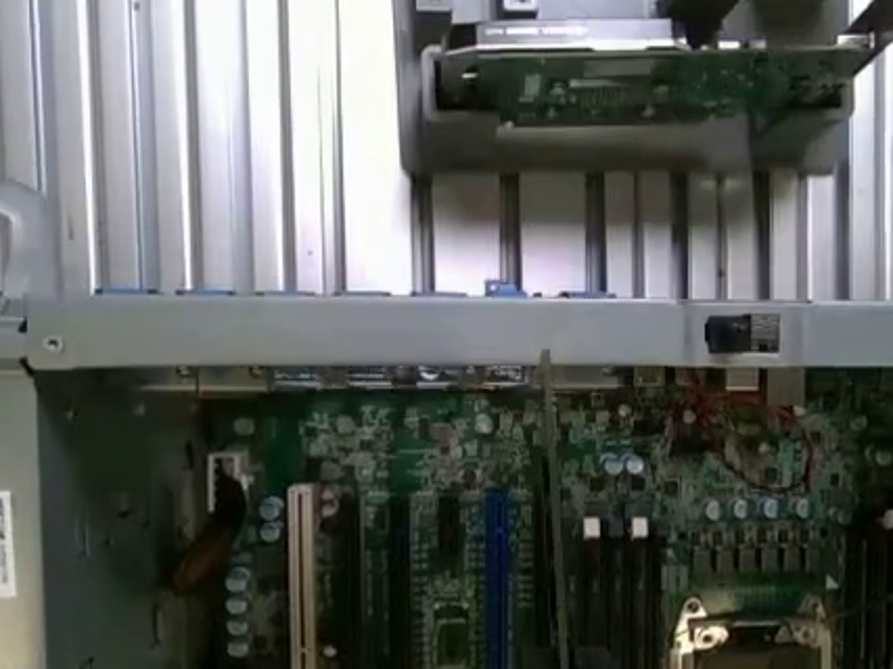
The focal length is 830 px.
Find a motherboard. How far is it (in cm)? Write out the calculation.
Location: (442, 532)
Edges: (229, 569), (841, 553)
Apparent size = √((841 - 229)² + (569 - 553)²) = 612 px
Real size ≈ 27.4 cm
Distance from the camera = focal length × real size / apparent size = 830 × 27.4 / 612 = 37.2 cm
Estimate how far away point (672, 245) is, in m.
0.387
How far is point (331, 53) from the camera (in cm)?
36.1
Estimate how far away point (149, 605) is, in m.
0.284
